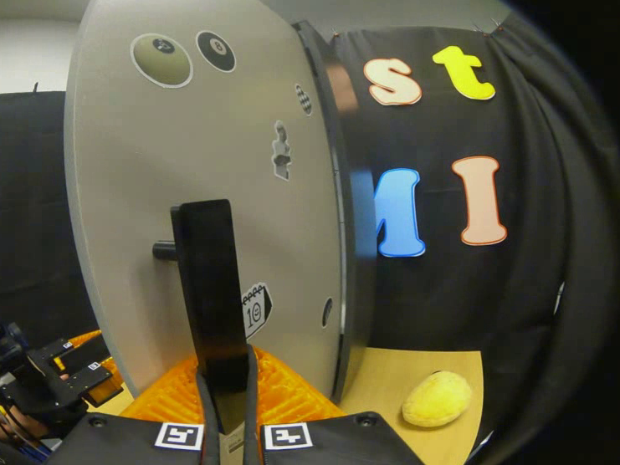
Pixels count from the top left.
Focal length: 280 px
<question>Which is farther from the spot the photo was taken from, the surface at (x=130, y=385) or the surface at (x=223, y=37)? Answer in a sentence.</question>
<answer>Depth comparison of the surface at (x=130, y=385) and the surface at (x=223, y=37): the farther is the surface at (x=223, y=37).</answer>
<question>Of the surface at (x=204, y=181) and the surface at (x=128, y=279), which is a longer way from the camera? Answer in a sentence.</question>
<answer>Of the pair the surface at (x=204, y=181) and the surface at (x=128, y=279), the one farther out is the surface at (x=204, y=181).</answer>
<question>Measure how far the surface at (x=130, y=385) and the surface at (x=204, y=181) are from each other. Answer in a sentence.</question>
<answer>The distance separating the surface at (x=130, y=385) and the surface at (x=204, y=181) is roughly 13.7 cm.</answer>
